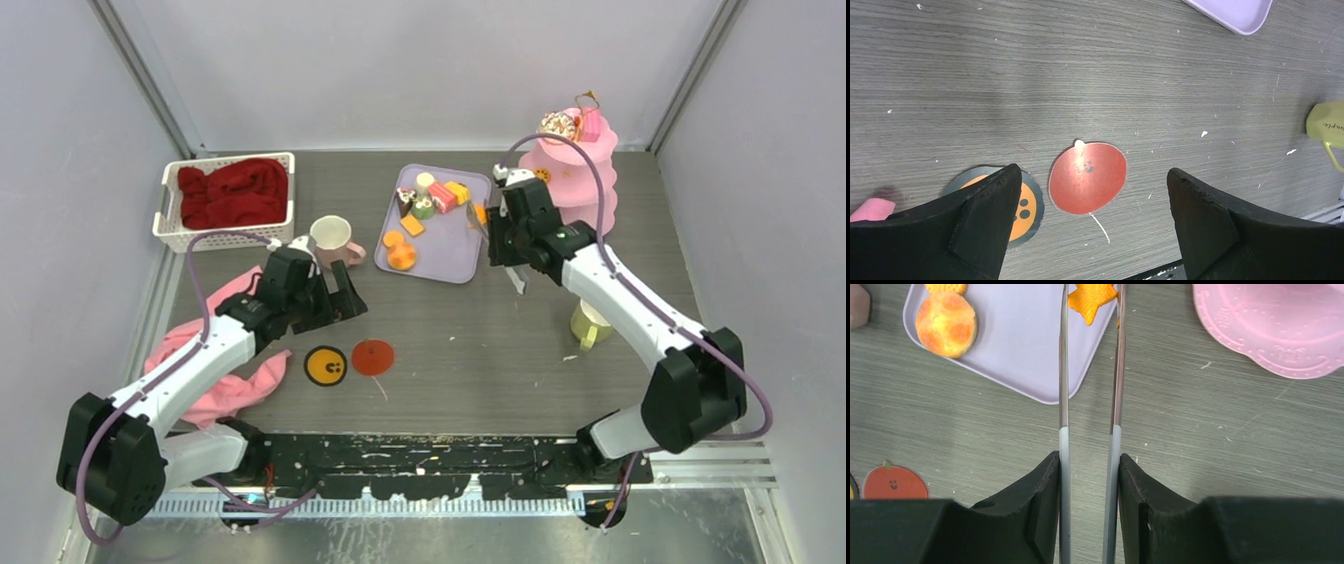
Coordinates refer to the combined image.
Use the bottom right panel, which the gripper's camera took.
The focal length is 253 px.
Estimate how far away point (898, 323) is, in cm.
30.1
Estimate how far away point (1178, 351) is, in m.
0.284
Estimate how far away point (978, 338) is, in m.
0.294
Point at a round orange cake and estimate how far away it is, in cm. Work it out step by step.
Pixel: (946, 322)
Edges: (916, 318), (977, 330)
Size in pixels = sqrt((977 - 916)**2 + (330 - 318)**2) = 62 px
True size ~ 6.2 cm
Distance from the camera = focal length * true size / size in pixels = 253 * 6.2 / 62 = 25.3 cm
